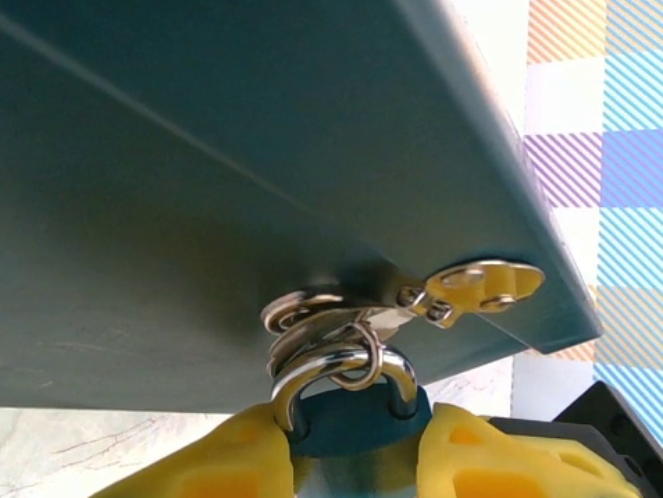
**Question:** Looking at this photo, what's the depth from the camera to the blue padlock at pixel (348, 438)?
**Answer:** 3.4 in

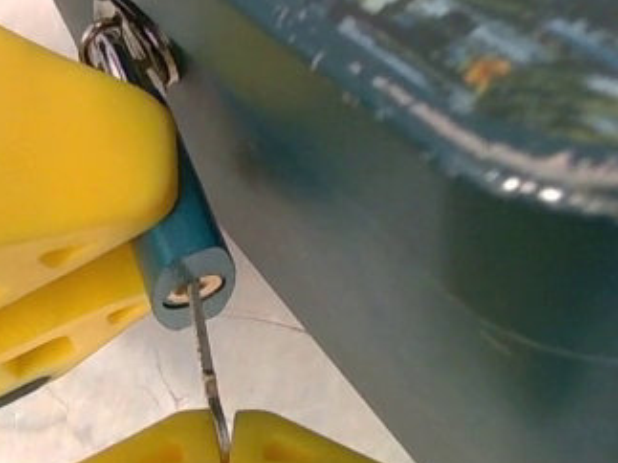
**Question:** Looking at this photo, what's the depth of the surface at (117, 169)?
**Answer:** 3.3 in

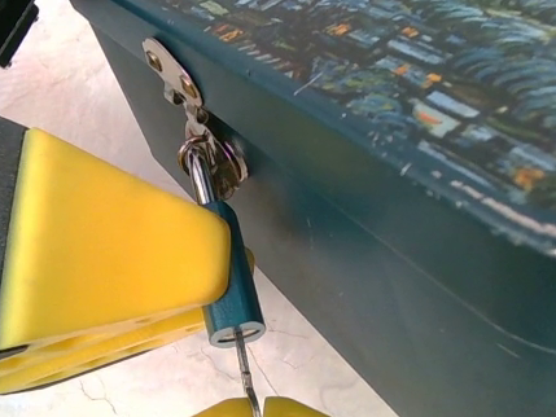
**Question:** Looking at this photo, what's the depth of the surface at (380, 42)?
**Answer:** 3.0 in

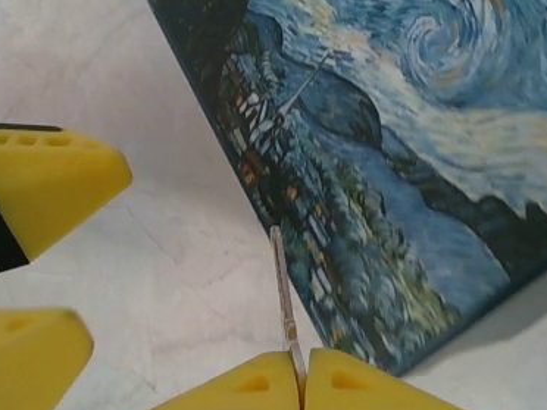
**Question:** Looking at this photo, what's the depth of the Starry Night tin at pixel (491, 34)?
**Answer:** 4.7 in

